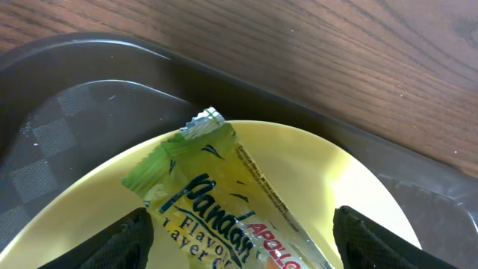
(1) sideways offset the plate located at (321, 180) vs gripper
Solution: 4.0 centimeters to the right
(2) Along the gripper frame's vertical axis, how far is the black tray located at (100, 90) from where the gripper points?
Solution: 4.3 centimeters up
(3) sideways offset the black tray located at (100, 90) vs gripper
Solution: 6.0 centimeters to the left
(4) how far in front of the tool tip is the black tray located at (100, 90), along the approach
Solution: 3.1 centimeters
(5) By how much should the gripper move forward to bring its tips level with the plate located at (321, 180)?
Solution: 2.6 centimeters
